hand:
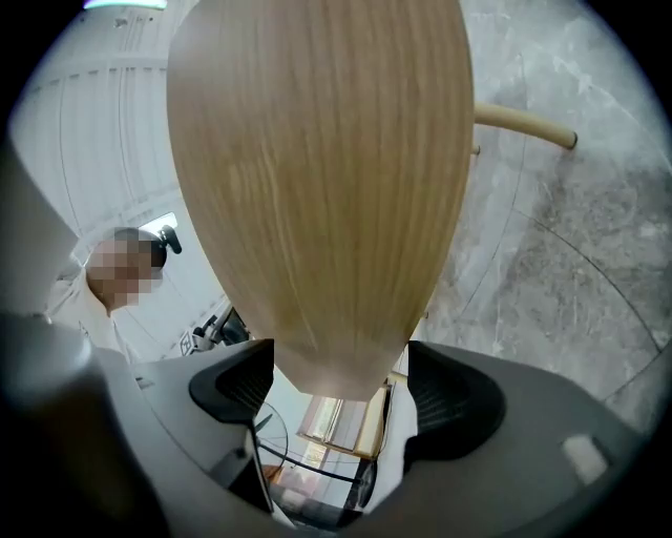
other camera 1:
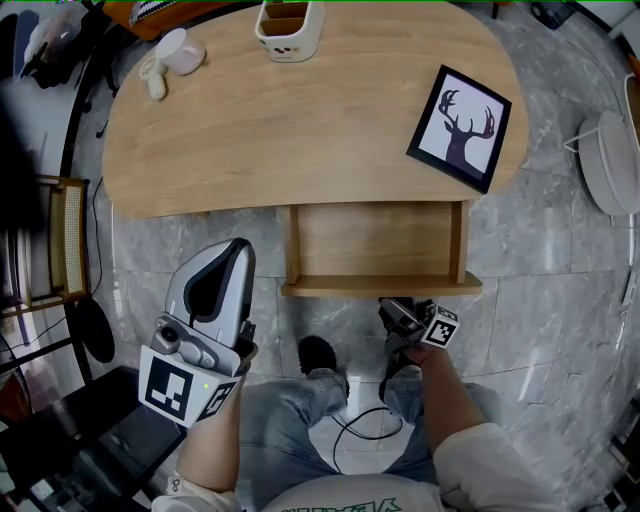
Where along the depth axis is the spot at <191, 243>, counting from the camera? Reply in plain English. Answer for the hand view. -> The spot at <191, 243> sits 1.8 metres from the camera.
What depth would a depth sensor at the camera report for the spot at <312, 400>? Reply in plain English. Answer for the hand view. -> The spot at <312, 400> sits 1.4 metres from the camera.
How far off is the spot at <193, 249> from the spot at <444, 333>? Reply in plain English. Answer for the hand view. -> The real-world distance between the spot at <444, 333> and the spot at <193, 249> is approximately 3.0 metres.
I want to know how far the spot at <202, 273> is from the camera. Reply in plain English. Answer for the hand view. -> The camera is separated from the spot at <202, 273> by 2.1 metres.
